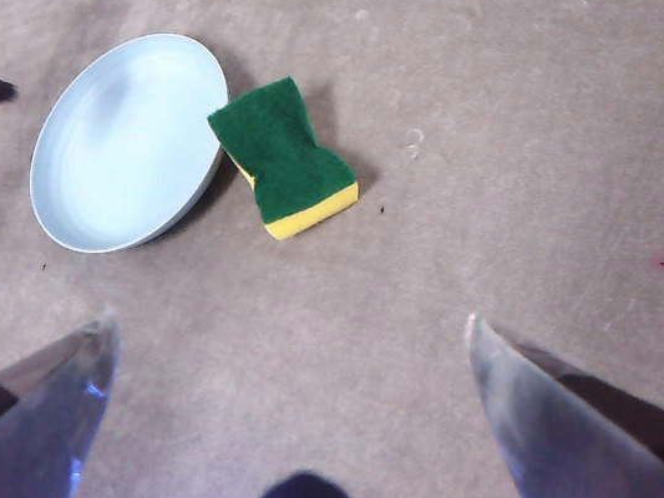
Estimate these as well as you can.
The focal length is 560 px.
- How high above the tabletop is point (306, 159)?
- 1.3 inches
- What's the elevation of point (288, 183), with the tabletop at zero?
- 1.4 inches
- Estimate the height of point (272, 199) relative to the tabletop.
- 1.5 inches
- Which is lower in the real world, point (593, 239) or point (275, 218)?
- Point (593, 239)
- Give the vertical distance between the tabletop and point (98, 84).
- 0.8 inches
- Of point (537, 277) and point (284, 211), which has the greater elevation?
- Point (284, 211)
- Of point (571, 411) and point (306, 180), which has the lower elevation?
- Point (306, 180)
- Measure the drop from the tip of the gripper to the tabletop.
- 8.8 inches
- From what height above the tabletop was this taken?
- 13.3 inches
